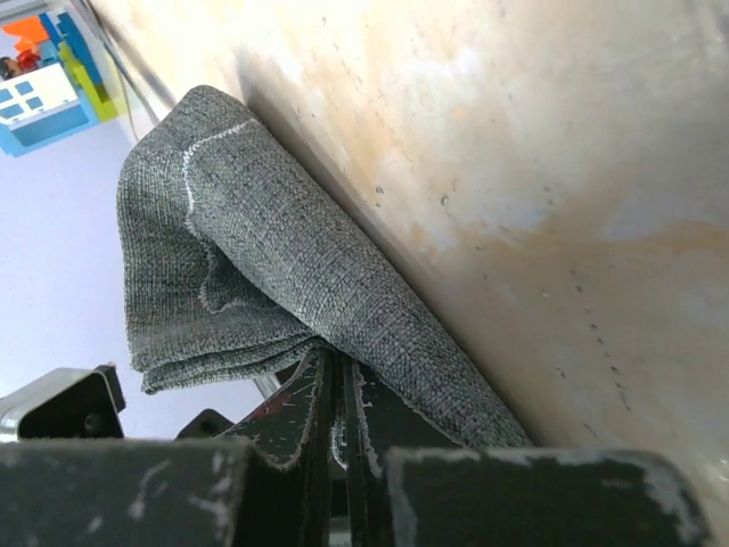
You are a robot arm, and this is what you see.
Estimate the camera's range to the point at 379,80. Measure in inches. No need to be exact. 3in
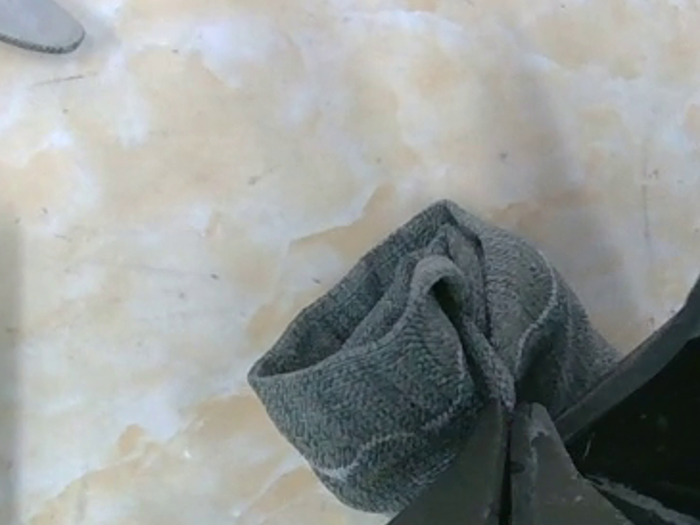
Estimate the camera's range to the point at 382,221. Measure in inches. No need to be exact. 8in
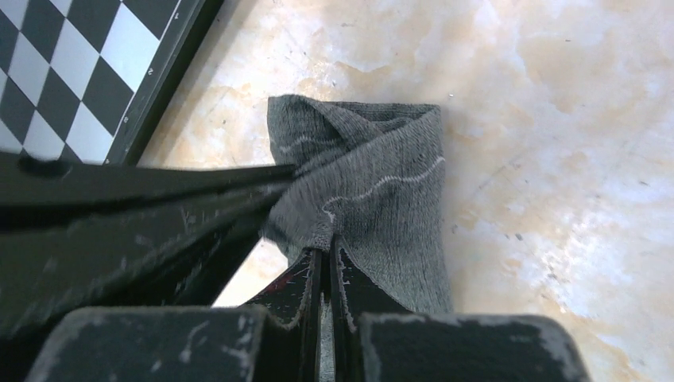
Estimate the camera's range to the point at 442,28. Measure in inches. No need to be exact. 6in
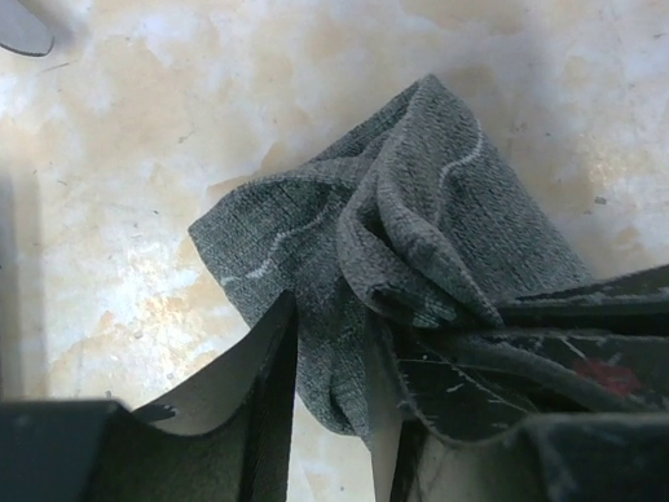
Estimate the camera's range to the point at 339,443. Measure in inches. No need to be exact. 7in
